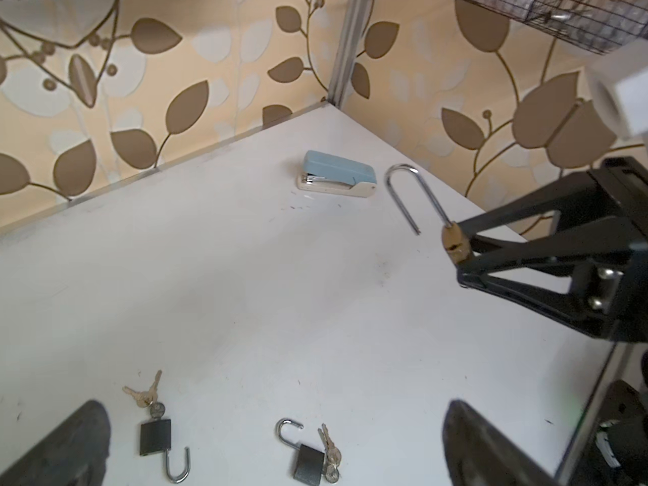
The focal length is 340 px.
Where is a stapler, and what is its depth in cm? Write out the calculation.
Pixel: (330, 174)
Edge pixels: (302, 168), (375, 187)
Size in pixels = √((375 − 302)² + (187 − 168)²) = 75 px
Actual size ≈ 14.4 cm
Depth = focal length × actual size / size in pixels = 340 × 14.4 / 75 = 65.3 cm
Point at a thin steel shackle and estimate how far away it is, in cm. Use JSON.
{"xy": [397, 167], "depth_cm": 73.2}
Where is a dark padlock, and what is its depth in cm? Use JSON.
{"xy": [310, 460], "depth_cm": 36.8}
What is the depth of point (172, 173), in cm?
65.2
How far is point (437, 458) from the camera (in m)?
0.390
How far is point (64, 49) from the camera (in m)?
0.469
